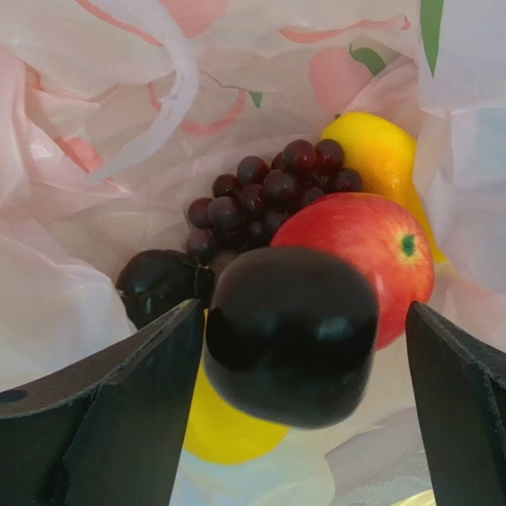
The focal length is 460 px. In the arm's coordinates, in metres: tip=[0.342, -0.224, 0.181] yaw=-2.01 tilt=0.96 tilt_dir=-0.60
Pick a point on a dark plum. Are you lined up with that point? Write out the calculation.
Dark plum: pixel (289, 337)
Spot straight below the gripper: (305, 314)
Offset right in the image: about -0.008 m
Offset up in the image: about -0.007 m
Image right, in the arm's axes = (cos(yaw), sin(yaw)) = (cos(-2.01), sin(-2.01)) = (-0.425, -0.905)
Image up, in the arm's axes = (-sin(yaw), cos(yaw)) = (0.905, -0.425)
Move = offset right * image right + offset up * image up = -0.008 * (-0.425, -0.905) + (-0.007) * (0.905, -0.425) = (-0.003, 0.010) m
Goal = tip + move = (0.342, -0.224) + (-0.003, 0.010) = (0.339, -0.214) m
Distance to move = sqrt((-0.003)^2 + 0.010^2) = 0.010 m
Lined up (within 0.02 m)? 0.010 < 0.02, so yes
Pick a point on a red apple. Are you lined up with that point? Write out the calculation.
Red apple: pixel (379, 252)
Spot straight below the gripper: (305, 314)
Offset right in the image: about 0.044 m
Offset up in the image: about 0.024 m
Image right, in the arm's axes = (cos(yaw), sin(yaw)) = (cos(-2.01), sin(-2.01)) = (-0.425, -0.905)
Image up, in the arm's axes = (-sin(yaw), cos(yaw)) = (0.905, -0.425)
Move = offset right * image right + offset up * image up = 0.044 * (-0.425, -0.905) + 0.024 * (0.905, -0.425) = (0.003, -0.050) m
Goal = tip + move = (0.342, -0.224) + (0.003, -0.050) = (0.345, -0.274) m
Distance to move = sqrt(0.003^2 + (-0.050)^2) = 0.050 m
Lined up (within 0.02 m)? 0.050 >= 0.02, so no
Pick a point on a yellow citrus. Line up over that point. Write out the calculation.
Yellow citrus: pixel (231, 427)
Spot straight below the gripper: (305, 314)
Offset right in the image: about -0.018 m
Offset up in the image: about -0.057 m
Image right, in the arm's axes = (cos(yaw), sin(yaw)) = (cos(-2.01), sin(-2.01)) = (-0.425, -0.905)
Image up, in the arm's axes = (-sin(yaw), cos(yaw)) = (0.905, -0.425)
Move = offset right * image right + offset up * image up = -0.018 * (-0.425, -0.905) + (-0.057) * (0.905, -0.425) = (-0.044, 0.041) m
Goal = tip + move = (0.342, -0.224) + (-0.044, 0.041) = (0.298, -0.183) m
Distance to move = sqrt((-0.044)^2 + 0.041^2) = 0.060 m
Lined up before the move (within 0.02 m)? 0.060 >= 0.02, so no
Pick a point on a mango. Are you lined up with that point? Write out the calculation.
Mango: pixel (379, 157)
Spot straight below the gripper: (305, 314)
Offset right in the image: about 0.070 m
Offset up in the image: about 0.088 m
Image right, in the arm's axes = (cos(yaw), sin(yaw)) = (cos(-2.01), sin(-2.01)) = (-0.425, -0.905)
Image up, in the arm's axes = (-sin(yaw), cos(yaw)) = (0.905, -0.425)
Move = offset right * image right + offset up * image up = 0.070 * (-0.425, -0.905) + 0.088 * (0.905, -0.425) = (0.050, -0.101) m
Goal = tip + move = (0.342, -0.224) + (0.050, -0.101) = (0.392, -0.325) m
Distance to move = sqrt(0.050^2 + (-0.101)^2) = 0.113 m
Lined up (within 0.02 m)? 0.113 >= 0.02, so no
